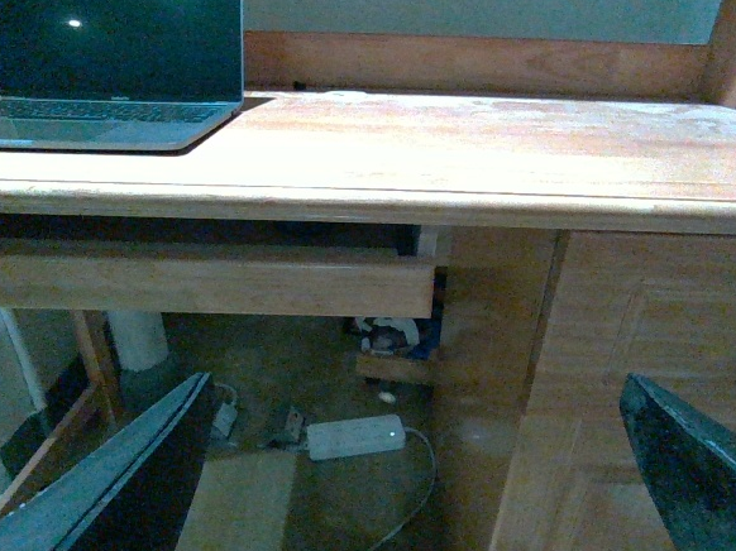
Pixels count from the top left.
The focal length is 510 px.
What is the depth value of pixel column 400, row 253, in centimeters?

37.9cm, roughly.

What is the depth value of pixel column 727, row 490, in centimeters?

7.4cm, roughly.

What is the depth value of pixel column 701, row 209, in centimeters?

35.1cm, roughly.

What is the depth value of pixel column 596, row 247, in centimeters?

37.7cm, roughly.

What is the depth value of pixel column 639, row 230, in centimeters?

36.5cm, roughly.

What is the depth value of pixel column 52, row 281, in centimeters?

35.9cm, roughly.

